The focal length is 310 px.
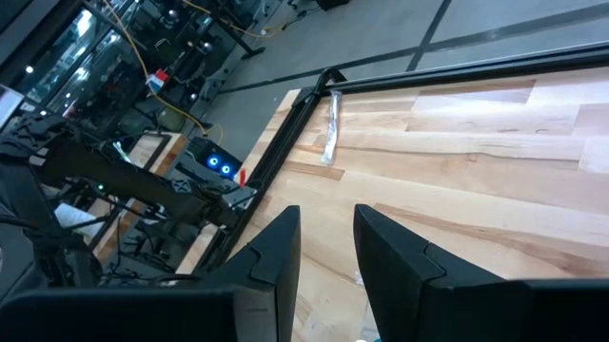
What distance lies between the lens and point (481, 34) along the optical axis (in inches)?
67.57

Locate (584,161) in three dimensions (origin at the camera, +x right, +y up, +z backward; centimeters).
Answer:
(29.1, 0.8, -31.6)

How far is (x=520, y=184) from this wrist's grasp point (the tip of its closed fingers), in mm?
334

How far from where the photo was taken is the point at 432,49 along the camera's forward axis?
1943 mm

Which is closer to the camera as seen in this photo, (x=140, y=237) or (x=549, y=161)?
(x=549, y=161)

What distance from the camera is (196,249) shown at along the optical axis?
77.4 centimetres

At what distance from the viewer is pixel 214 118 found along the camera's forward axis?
14.361 feet

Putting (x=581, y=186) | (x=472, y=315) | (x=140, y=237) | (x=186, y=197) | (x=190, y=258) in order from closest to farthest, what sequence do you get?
(x=472, y=315)
(x=581, y=186)
(x=186, y=197)
(x=190, y=258)
(x=140, y=237)

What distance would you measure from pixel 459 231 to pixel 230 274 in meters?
0.37

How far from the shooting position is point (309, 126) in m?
0.73

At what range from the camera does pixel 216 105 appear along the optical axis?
470.1 cm

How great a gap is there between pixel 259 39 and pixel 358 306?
203.50 inches

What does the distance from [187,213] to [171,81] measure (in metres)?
4.06

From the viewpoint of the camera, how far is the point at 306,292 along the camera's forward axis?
47.1 centimetres

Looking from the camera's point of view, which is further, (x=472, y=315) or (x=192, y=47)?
(x=192, y=47)

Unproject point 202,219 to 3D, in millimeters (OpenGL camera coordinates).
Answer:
(-202, -103, -623)

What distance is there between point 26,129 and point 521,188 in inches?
23.80

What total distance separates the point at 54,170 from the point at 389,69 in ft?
6.84

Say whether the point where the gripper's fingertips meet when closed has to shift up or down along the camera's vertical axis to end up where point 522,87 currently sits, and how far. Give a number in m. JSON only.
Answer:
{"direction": "up", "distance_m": 0.126}

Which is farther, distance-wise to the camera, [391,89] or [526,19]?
[526,19]

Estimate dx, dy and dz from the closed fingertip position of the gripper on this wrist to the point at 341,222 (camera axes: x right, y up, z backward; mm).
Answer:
(51, -69, -392)

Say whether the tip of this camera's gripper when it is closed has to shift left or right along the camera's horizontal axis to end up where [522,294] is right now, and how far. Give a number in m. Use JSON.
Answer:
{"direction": "right", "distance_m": 0.016}

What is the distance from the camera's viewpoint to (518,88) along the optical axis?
411 mm

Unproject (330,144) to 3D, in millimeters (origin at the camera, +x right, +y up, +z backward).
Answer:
(56, 48, -620)

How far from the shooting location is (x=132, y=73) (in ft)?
12.34

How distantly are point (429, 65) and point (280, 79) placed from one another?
1940mm

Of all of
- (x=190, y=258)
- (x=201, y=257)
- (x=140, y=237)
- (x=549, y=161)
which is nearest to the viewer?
(x=549, y=161)
